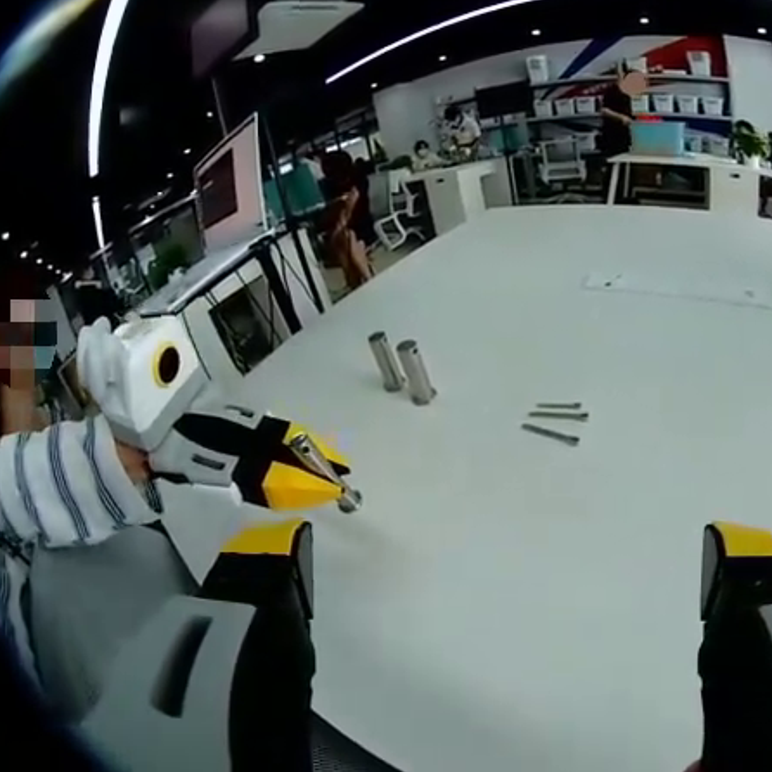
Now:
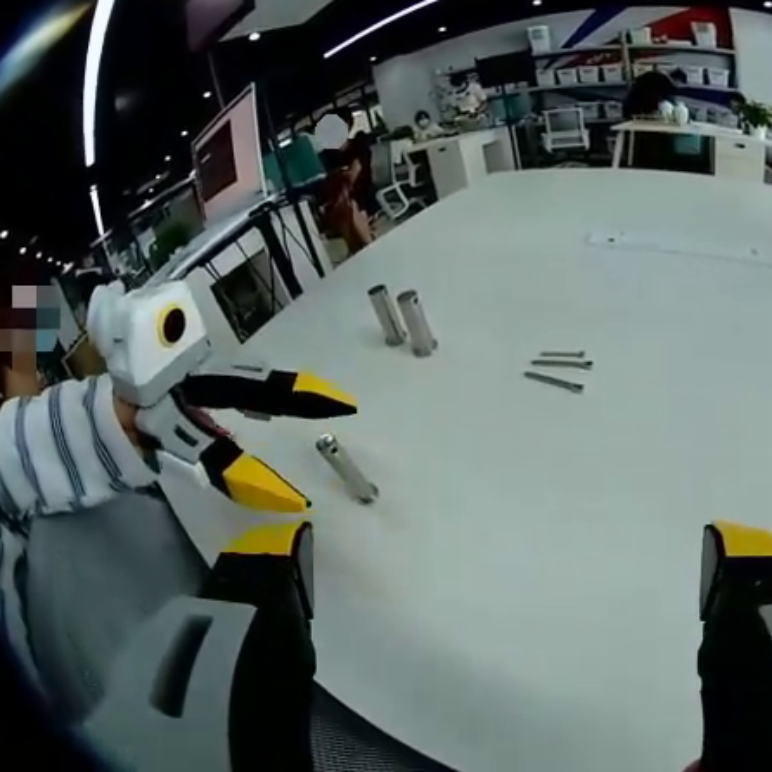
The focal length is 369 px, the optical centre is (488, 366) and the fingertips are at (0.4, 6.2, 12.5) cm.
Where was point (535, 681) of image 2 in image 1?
[531, 710]
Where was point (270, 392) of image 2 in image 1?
[261, 440]
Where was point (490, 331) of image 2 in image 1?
[488, 381]
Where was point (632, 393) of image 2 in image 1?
[627, 444]
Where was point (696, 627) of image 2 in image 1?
[697, 628]
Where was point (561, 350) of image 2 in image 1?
[557, 402]
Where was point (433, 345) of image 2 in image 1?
[432, 394]
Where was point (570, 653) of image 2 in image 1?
[565, 685]
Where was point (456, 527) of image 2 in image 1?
[453, 574]
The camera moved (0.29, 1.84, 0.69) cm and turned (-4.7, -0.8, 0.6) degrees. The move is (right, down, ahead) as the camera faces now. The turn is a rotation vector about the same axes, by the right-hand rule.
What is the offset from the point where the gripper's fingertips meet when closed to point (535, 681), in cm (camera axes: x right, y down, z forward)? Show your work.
In image 1: (531, 710)
Lens distortion: too large to triangulate
Depth by eye ≈ 13.3 cm
Right of the camera ≈ 2.4 cm
Down from the camera ≈ 15.8 cm
Offset = (right, down, depth) − fingertips = (2.4, 15.8, 13.3) − (0.4, 6.2, 12.5) = (2.0, 9.6, 0.8) cm
Would the fingertips close on that exact spot? no
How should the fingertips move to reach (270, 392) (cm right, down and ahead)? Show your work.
In image 1: (261, 440)
Lens distortion: too large to triangulate
Depth by eye ≈ 20.0 cm
Right of the camera ≈ -13.5 cm
Down from the camera ≈ 1.6 cm
Offset = (right, down, depth) − fingertips = (-13.5, 1.6, 20.0) − (0.4, 6.2, 12.5) = (-13.9, -4.6, 7.5) cm
Would the fingertips close on that exact spot? no
